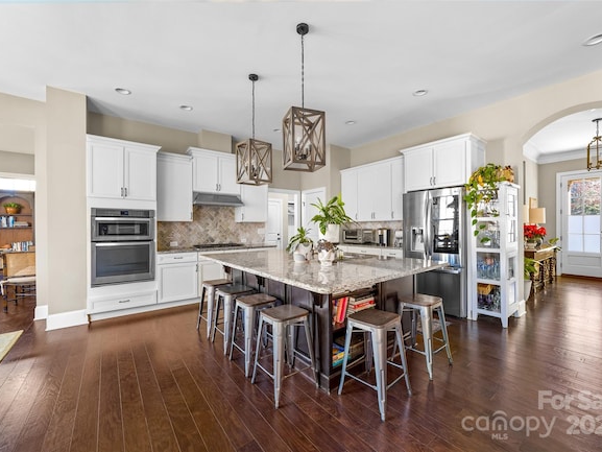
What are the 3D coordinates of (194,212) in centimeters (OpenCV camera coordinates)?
(-186, -24, 509)

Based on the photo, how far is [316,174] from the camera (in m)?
6.19

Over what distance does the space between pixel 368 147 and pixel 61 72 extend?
4.79 metres

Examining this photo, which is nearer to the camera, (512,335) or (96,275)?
(512,335)

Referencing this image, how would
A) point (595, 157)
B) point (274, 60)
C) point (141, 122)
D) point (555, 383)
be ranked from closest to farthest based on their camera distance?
point (555, 383)
point (274, 60)
point (141, 122)
point (595, 157)

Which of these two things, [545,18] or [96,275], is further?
[96,275]

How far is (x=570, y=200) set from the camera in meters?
6.38

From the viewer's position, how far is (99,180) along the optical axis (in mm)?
3825

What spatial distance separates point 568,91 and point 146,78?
488cm

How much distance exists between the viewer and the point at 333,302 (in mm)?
2161

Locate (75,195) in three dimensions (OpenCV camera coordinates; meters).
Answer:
(-2.86, -0.39, 3.74)

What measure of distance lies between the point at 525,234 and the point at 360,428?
5.20m

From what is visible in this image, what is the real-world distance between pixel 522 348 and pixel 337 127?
3.95 meters

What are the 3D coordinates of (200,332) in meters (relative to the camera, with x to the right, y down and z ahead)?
(-1.16, 1.24, 3.36)

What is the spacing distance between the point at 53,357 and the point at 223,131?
3.83 m

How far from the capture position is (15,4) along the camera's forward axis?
2247 mm

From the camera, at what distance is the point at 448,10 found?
2191 millimetres

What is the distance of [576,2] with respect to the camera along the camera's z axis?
2070 millimetres

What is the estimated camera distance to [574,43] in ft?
8.27

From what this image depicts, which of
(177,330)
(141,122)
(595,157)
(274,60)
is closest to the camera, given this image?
(274,60)

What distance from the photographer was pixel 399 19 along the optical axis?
90.5 inches

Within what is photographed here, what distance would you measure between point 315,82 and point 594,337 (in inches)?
165

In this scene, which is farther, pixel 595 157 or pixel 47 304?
pixel 595 157
